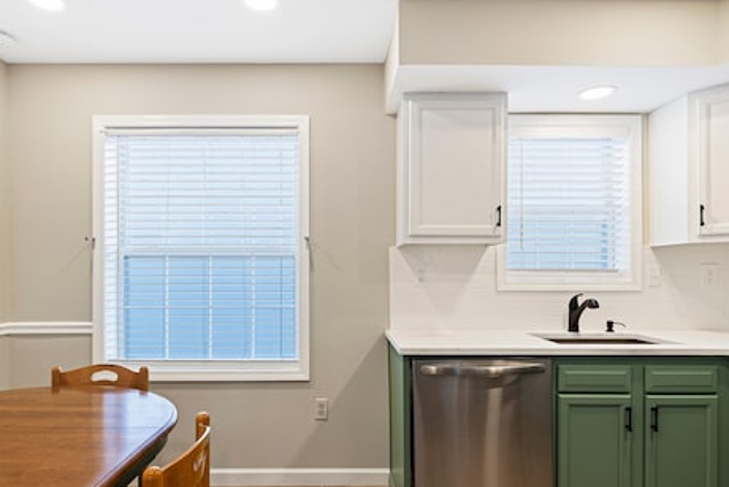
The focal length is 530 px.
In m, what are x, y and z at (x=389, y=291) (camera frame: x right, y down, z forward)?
(0.14, 0.28, 3.12)

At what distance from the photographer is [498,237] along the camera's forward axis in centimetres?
279

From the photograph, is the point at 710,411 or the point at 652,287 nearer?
the point at 710,411

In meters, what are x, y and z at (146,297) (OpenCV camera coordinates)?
(-1.29, 0.32, 3.06)

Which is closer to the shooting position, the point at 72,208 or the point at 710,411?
the point at 710,411

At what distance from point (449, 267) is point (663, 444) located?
1341 millimetres

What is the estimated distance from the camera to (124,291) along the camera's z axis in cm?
305

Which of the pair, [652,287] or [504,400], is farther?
[652,287]

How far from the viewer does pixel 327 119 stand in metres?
3.14

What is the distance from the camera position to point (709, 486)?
95.9 inches

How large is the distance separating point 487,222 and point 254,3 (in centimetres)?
153

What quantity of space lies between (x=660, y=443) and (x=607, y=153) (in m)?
1.65

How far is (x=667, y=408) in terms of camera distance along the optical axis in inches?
96.5

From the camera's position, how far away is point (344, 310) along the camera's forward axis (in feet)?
10.2

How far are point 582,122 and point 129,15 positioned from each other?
8.28 ft

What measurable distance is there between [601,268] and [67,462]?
2.92m

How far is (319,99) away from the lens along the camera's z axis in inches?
124

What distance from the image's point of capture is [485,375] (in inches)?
94.3

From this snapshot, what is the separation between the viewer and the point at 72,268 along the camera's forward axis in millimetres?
3025

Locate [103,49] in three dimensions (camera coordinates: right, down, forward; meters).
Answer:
(-1.43, -1.05, 2.89)

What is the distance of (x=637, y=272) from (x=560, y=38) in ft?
4.85
